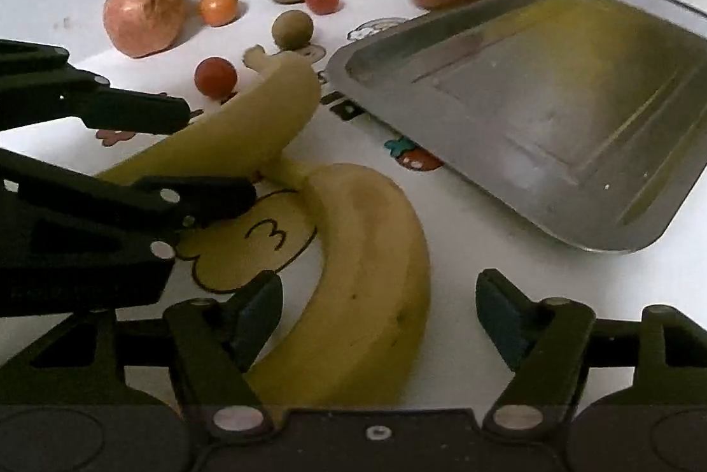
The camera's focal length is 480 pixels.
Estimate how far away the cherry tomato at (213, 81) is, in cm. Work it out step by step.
Physical size ≈ 2.5 cm
Edge pixels: (206, 96), (225, 59)
Size in pixels = √((225 − 206)² + (96 − 59)²) = 42 px
Depth = focal length × physical size / size in pixels = 480 × 2.5 / 42 = 28.6 cm
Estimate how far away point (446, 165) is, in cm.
22.0
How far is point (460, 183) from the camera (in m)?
0.212
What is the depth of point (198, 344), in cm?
7.6
